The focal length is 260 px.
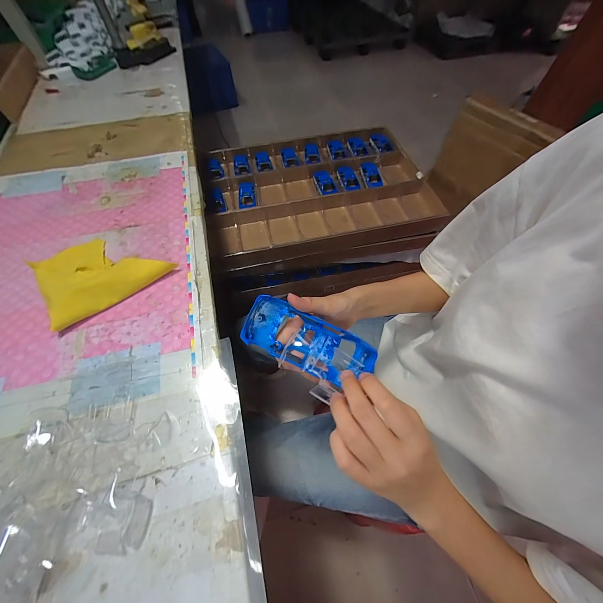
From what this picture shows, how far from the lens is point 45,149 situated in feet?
1.89

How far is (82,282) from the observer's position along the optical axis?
1.260 feet

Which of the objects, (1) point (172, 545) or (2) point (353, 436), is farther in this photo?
(1) point (172, 545)

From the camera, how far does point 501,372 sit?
0.768ft

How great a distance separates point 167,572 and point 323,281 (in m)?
0.67

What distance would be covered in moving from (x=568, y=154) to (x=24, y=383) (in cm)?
61.7

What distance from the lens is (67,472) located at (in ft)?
0.93

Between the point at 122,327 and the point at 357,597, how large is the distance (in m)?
0.99

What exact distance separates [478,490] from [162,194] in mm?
698

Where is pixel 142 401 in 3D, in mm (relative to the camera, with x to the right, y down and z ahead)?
(-196, 123, 319)

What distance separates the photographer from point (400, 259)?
792 mm

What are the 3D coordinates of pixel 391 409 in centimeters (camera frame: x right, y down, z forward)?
(6.2, 7.5, 18.1)

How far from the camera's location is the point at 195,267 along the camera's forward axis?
42.3 cm

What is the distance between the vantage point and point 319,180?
2.674ft

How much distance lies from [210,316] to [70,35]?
1045 mm

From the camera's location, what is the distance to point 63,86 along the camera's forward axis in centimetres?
72.1

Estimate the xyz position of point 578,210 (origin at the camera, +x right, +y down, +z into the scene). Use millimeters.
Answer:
(204, -67, 191)

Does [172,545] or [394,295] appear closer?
[172,545]

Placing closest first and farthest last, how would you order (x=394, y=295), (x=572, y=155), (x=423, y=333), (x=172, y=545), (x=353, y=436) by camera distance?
1. (x=353, y=436)
2. (x=572, y=155)
3. (x=172, y=545)
4. (x=394, y=295)
5. (x=423, y=333)

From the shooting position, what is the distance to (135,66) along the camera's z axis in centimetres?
78.2

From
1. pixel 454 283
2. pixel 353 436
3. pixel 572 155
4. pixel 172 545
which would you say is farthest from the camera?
pixel 454 283

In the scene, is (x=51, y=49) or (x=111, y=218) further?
(x=51, y=49)
